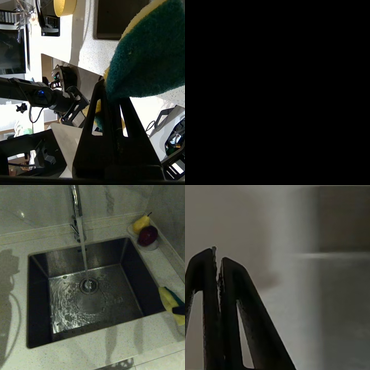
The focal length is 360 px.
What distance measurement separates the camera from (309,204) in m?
0.357

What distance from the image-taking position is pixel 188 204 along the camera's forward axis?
32.6cm

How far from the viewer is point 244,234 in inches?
13.16

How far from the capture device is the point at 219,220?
331 mm

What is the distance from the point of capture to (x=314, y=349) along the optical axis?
1.085 ft

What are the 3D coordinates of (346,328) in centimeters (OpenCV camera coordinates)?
(5.7, 4.4, 34.0)

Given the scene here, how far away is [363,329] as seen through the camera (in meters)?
0.344

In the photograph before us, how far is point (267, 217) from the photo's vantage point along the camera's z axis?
343 mm

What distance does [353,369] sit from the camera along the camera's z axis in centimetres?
33.3

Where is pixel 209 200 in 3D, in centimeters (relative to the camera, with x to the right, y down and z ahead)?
(-6.2, -7.2, 33.1)

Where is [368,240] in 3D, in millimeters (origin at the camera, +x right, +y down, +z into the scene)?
(79, -34, 364)

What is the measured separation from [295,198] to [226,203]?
0.065 meters

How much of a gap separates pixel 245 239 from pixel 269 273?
0.037 metres

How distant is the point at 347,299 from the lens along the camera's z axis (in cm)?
34.7

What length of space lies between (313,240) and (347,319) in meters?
0.076
